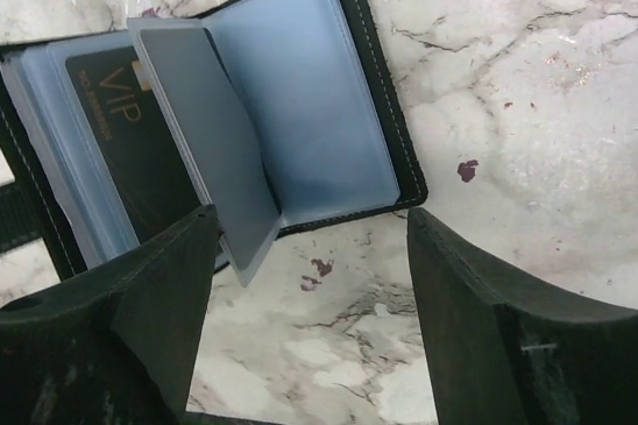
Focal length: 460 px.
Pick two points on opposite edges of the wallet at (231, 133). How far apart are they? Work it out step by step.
Physical size ~ 13.6 cm
Edges: (20, 189), (394, 91)
Apparent size = sqrt((394 - 20)**2 + (189 - 91)**2) = 387 px
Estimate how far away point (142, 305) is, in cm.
8.9
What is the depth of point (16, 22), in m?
0.22
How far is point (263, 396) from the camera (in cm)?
23.8
